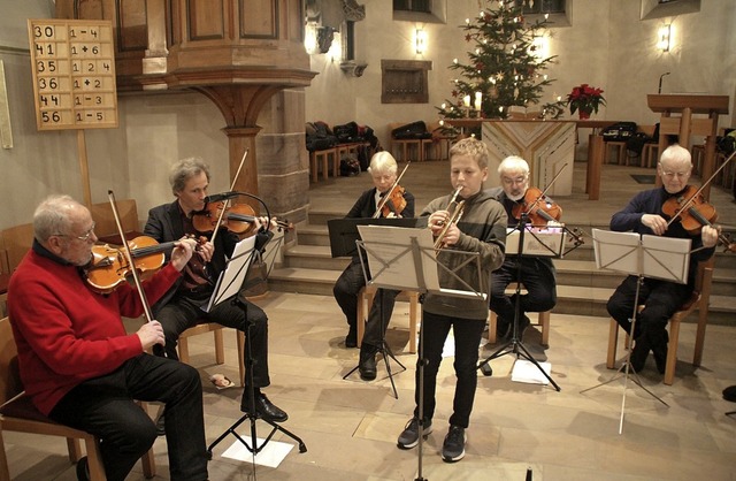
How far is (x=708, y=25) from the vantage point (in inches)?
406

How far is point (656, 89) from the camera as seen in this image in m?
11.4

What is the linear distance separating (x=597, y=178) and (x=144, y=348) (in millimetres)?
5856

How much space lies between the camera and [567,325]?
15.9 feet

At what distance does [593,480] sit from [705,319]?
5.67 feet

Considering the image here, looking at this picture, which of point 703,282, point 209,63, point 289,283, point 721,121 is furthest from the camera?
point 721,121

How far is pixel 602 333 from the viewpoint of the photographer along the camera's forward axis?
15.3 ft

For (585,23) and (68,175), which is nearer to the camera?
(68,175)

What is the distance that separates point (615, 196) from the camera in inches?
291

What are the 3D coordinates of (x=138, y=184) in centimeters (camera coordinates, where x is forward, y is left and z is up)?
(609, 225, 55)

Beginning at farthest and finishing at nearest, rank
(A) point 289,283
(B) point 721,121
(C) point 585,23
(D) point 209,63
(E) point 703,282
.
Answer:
(C) point 585,23 → (B) point 721,121 → (A) point 289,283 → (D) point 209,63 → (E) point 703,282

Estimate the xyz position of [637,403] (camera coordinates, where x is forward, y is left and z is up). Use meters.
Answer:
(3.57, -1.55, -0.93)

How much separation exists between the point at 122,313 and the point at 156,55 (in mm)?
3419

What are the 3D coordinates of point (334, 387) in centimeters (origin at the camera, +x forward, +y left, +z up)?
(381, 21, -90)

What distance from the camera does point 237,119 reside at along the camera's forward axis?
5.18 meters

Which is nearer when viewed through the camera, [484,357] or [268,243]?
[268,243]

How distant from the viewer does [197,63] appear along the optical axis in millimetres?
4852

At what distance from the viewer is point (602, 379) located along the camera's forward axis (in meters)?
3.89

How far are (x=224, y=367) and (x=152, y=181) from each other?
8.67ft

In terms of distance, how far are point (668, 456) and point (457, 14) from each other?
11.1m

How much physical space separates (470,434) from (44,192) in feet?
13.7

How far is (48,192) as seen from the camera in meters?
5.39

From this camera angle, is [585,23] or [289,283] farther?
[585,23]
